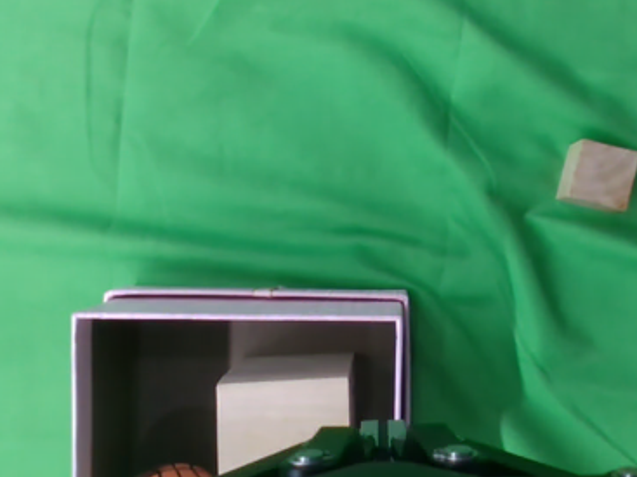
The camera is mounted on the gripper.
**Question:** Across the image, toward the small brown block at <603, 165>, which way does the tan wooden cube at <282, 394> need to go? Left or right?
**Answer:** Right.

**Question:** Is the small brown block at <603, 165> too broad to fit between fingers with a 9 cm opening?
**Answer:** No.

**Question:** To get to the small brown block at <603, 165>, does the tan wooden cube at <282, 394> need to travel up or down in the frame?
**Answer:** Up.

